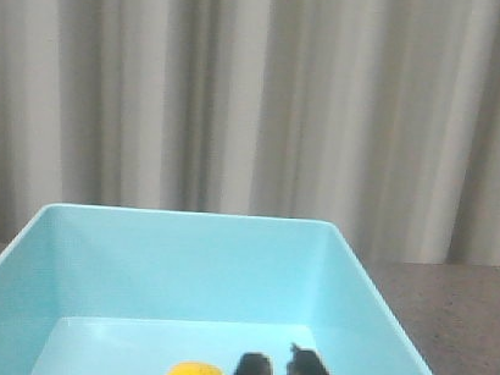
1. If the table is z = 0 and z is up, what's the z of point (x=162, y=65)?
About 7.7 in
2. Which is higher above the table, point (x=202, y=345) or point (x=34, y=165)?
Point (x=34, y=165)
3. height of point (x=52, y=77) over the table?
About 6.8 in
